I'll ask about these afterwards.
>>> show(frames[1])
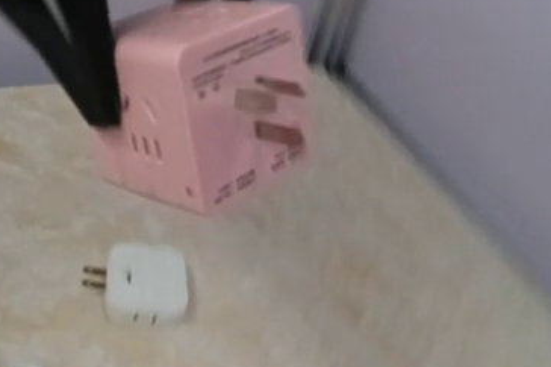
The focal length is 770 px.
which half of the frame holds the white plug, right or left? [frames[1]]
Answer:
Left
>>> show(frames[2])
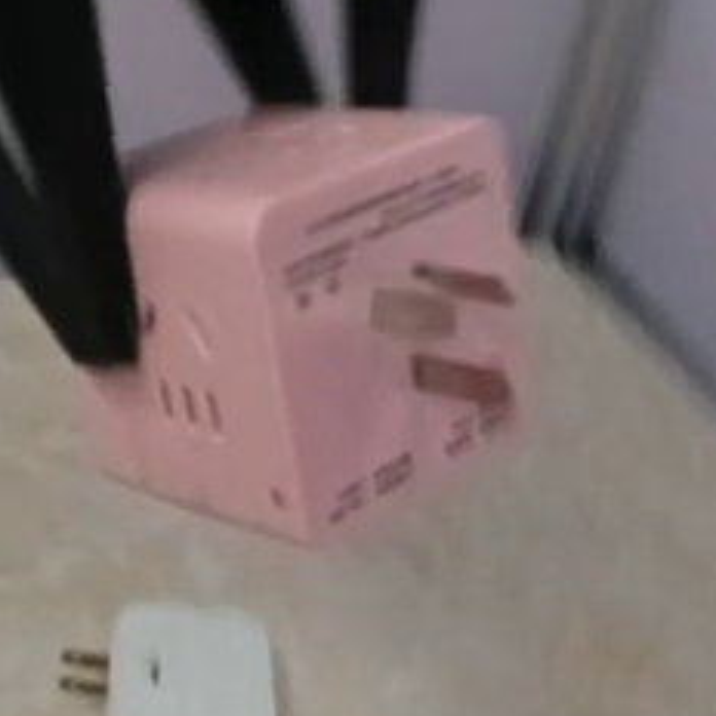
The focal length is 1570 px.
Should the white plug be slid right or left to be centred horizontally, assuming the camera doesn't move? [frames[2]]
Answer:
Right
